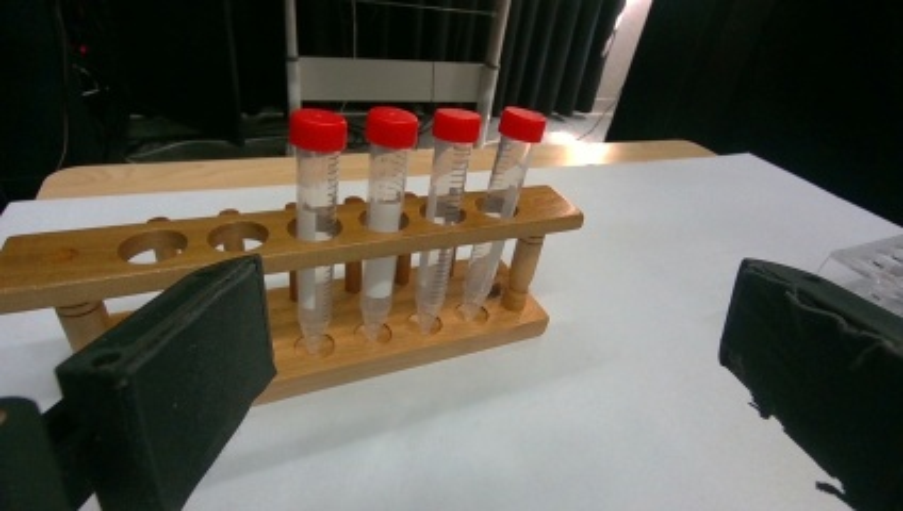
**To get the red cap located at column 318, row 126 over to the wooden rack located at column 71, row 269, would it have to go right or left in the image?**
left

**On the screen, to get to the red cap located at column 318, row 126, which vertical direction does the wooden rack located at column 71, row 269 need to take?**
up

**Hey, can you tell me if the red cap located at column 318, row 126 is narrower than 9.1 mm?**
no

